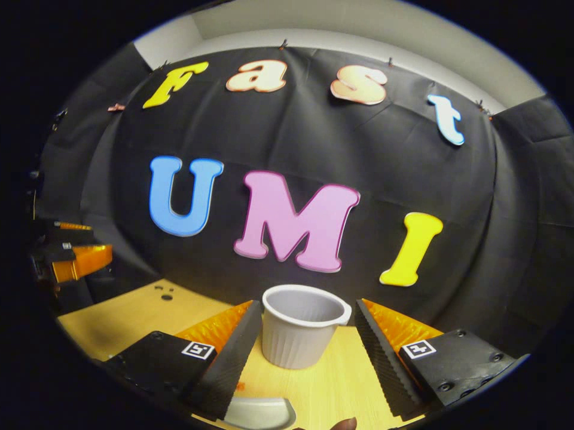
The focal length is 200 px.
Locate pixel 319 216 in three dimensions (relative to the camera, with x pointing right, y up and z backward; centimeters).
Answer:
(9.3, -0.5, -54.2)

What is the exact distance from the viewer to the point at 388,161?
0.495 m

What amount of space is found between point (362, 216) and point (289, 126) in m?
0.371

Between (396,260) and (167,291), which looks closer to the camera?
(396,260)

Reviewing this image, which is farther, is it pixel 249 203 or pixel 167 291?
pixel 167 291

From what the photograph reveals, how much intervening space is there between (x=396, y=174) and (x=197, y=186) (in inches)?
24.77

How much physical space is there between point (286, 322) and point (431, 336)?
1.128 feet

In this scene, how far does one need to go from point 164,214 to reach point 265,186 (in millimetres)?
412

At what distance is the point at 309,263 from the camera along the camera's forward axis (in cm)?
57.3

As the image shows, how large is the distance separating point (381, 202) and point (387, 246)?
16.4 centimetres

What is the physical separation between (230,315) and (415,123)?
72.4 centimetres

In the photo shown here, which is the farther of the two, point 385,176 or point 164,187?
point 164,187

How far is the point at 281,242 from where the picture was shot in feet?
1.877

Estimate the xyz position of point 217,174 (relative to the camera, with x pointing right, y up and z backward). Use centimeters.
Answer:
(-22.1, 14.3, -56.3)

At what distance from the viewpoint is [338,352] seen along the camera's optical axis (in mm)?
463

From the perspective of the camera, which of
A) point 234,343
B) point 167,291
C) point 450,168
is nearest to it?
point 234,343

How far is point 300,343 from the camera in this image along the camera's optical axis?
13.16 inches

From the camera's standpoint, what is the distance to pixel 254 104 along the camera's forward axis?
0.507m

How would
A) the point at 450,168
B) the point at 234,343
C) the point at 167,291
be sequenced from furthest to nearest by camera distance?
1. the point at 167,291
2. the point at 450,168
3. the point at 234,343

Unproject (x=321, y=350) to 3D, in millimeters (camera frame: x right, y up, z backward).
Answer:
(73, -382, -355)

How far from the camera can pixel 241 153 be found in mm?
541

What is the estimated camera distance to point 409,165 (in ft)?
1.603

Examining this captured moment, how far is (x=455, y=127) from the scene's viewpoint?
43.8cm
